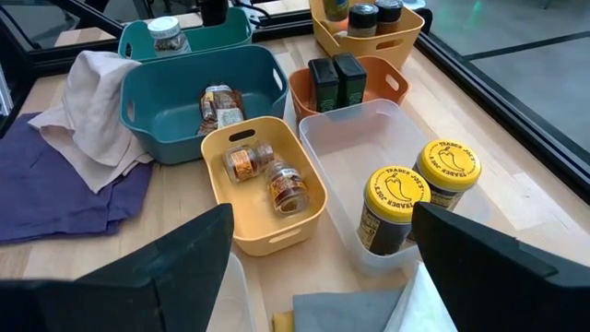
Query: What's the overall length of the small brown-filled jar seen at <246, 158> in centimetres? Roughly is fine. Just the number.
Result: 6
Query: Any idea how wide the small brown-filled jar seen at <246, 158> is in centimetres? Roughly is fine. Just the number.
Result: 4
Query: What depth does the camera see the black cap seen at <367, 19> at in centimetres? Roughly is fine. Just the number.
Result: 45
Query: Pick the farther one: the white-capped jar seen at <171, 42> or the small brown-filled jar seen at <246, 158>.
Result: white-capped jar
